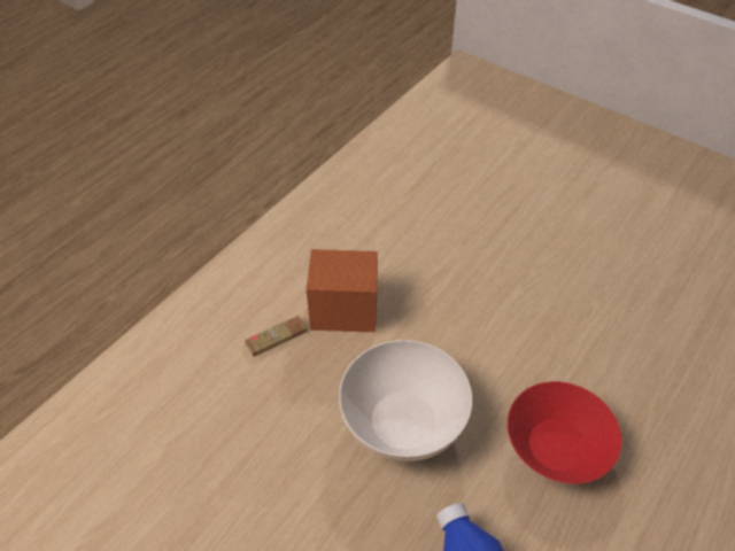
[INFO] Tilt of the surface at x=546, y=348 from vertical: 90 deg
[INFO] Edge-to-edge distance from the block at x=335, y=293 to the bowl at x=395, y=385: 2.2 in
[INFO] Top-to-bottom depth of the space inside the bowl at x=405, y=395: 2.1 in
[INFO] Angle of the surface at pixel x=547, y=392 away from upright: 40 deg
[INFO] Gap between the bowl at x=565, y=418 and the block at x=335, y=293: 7.4 in
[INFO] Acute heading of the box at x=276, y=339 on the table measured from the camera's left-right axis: 31 deg
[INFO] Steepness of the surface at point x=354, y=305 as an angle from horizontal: 90 deg
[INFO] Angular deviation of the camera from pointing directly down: 40 deg
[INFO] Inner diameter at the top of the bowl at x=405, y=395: 5.4 in
